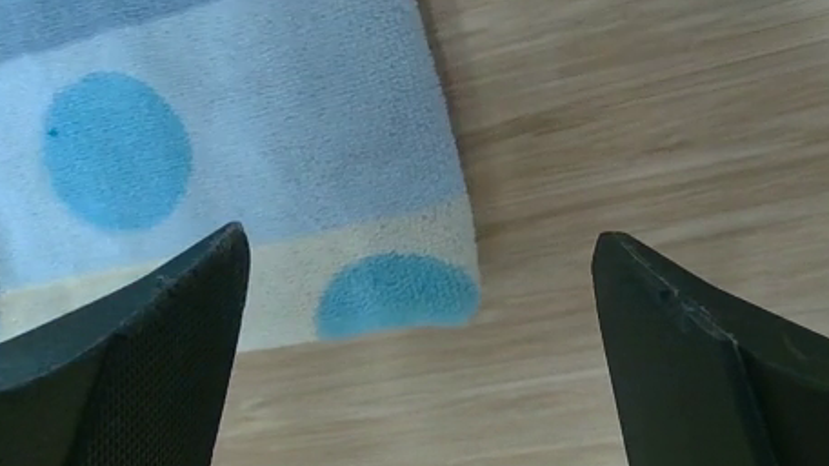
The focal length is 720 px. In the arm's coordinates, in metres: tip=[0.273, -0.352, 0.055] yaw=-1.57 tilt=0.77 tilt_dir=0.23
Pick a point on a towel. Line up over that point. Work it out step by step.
Towel: at (120, 62)
Going straight down, the gripper lands at: (453, 220)
Gap right in the image ~ -0.086 m
Gap up in the image ~ 0.038 m
Image right, in the arm's axes = (cos(yaw), sin(yaw)) = (cos(-1.57), sin(-1.57)) = (0.001, -1.000)
Image up, in the arm's axes = (-sin(yaw), cos(yaw)) = (1.000, 0.001)
Move = gap right * image right + gap up * image up = -0.086 * (0.001, -1.000) + 0.038 * (1.000, 0.001) = (0.038, 0.086) m
Goal = tip + move = (0.273, -0.352) + (0.038, 0.086) = (0.311, -0.266) m
Distance to move = sqrt(0.038**2 + 0.086**2) = 0.094 m
Lined up before the move (within 0.02 m)? 0.094 >= 0.02, so no
